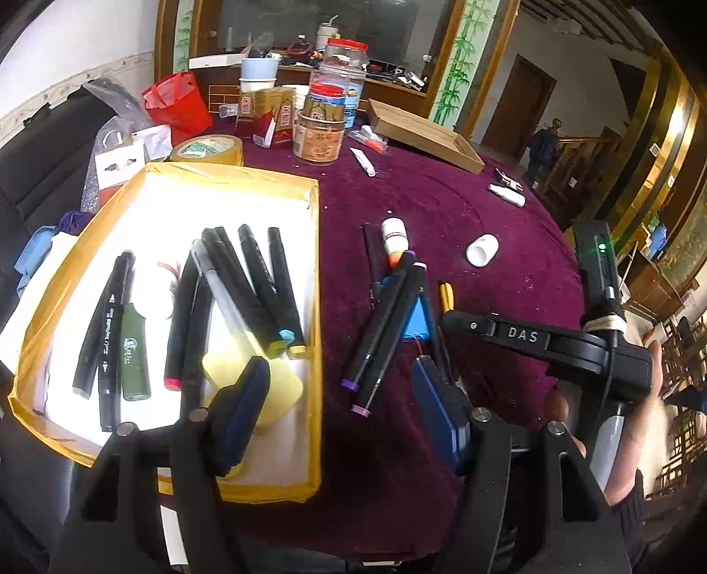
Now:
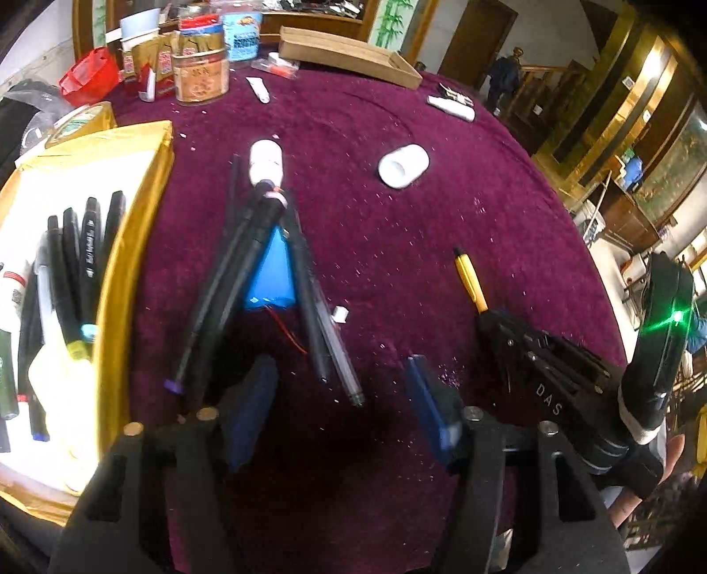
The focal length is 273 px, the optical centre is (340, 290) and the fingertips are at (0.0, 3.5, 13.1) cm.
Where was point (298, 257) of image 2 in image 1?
[429, 308]
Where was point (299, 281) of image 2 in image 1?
[432, 326]
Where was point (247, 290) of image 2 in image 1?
[406, 326]
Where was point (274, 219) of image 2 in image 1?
[421, 279]
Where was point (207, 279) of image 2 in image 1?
[376, 314]
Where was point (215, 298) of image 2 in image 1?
[386, 327]
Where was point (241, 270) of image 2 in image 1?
[405, 311]
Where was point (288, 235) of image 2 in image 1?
[422, 291]
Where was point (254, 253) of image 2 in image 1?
[412, 301]
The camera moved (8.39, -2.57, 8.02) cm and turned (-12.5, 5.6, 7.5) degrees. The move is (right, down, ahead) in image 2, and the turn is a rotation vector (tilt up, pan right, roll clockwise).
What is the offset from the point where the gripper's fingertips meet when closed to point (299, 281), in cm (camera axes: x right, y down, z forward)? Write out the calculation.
In image 1: (432, 326)
Lens distortion: small
Without the rotation = (432, 326) rotated by (12.5, -5.6, -7.5) degrees = (403, 256)
Parallax in x = 403 - 299 = 104 px
Pixels from centre = 403 - 340 = 63 px
Depth = (focal length * move right - pixels from centre * move ahead) / parallax = (273 * 8.39 - 63 * 8.02) / 104 = (2290.47 - 505.26) / 104 = 1785.21 / 104 = 17.2 cm
Right of the camera = (x - centre x) * depth / focal length = (299 - 340) * 17.2 / 273 = -2.6 cm
Down from the camera = (y - centre y) * depth / focal length = (281 - 290) * 17.2 / 273 = -0.6 cm
Offset = (right, down, depth) - fingertips = (-2.6, -0.6, 17.2) - (0.0, 3.5, 13.1) = (-2.6, -4.1, 4.1) cm
Between the fingers? no
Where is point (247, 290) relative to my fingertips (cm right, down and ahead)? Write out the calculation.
In image 1: (406, 326)
Lens distortion: small
Without the rotation = (406, 326) rotated by (12.5, -5.6, -7.5) degrees = (378, 259)
Parallax in x = 378 - 247 = 131 px
Pixels from centre = 378 - 340 = 38 px
Depth = (focal length * move right - pixels from centre * move ahead) / parallax = (273 * 8.39 - 38 * 8.02) / 131 = (2290.47 - 304.76) / 131 = 1985.71 / 131 = 15.2 cm
Right of the camera: about -5.4 cm
Down from the camera: about 0.0 cm
Offset = (right, down, depth) - fingertips = (-5.4, 0.0, 15.2) - (0.0, 3.5, 13.1) = (-5.4, -3.5, 2.1) cm
Between the fingers? no
